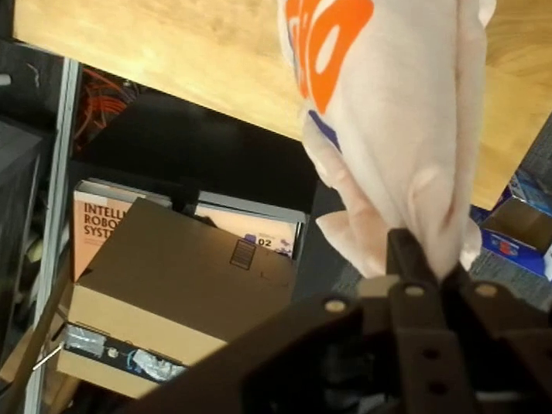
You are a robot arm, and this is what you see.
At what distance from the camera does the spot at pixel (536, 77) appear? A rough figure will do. 54 cm
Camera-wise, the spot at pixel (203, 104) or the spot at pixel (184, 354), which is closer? The spot at pixel (203, 104)
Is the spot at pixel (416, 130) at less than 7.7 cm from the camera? No
